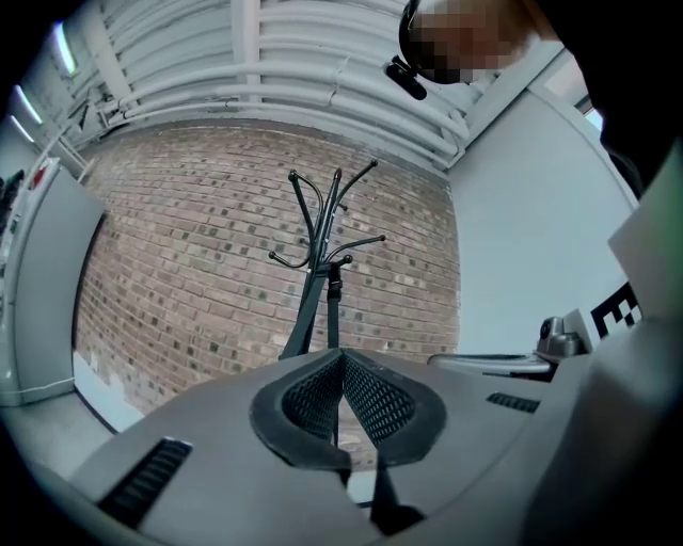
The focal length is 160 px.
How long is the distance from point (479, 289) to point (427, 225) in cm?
53.8

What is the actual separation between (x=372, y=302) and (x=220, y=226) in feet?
2.83

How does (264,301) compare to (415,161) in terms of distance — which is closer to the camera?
(264,301)

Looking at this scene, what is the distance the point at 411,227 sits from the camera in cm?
95.9

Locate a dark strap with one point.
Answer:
(333, 310)

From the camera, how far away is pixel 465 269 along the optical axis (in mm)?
950

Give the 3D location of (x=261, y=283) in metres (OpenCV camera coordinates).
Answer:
(-0.357, 0.054, 0.683)

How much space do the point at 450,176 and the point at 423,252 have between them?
986 mm

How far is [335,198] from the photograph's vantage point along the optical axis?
1.698 feet

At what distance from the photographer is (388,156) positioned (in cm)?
111.2

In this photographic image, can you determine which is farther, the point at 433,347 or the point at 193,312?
the point at 433,347

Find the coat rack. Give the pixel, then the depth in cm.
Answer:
(323, 240), 47.0 cm

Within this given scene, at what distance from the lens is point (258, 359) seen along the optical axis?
604 millimetres

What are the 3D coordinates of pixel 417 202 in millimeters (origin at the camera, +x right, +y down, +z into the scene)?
(547, -496, 1039)

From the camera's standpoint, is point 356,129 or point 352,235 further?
point 356,129

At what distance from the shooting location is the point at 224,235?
27.08 inches

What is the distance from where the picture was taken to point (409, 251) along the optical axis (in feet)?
2.98

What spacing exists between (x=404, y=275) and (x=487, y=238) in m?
0.64

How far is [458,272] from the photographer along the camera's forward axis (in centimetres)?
97.2
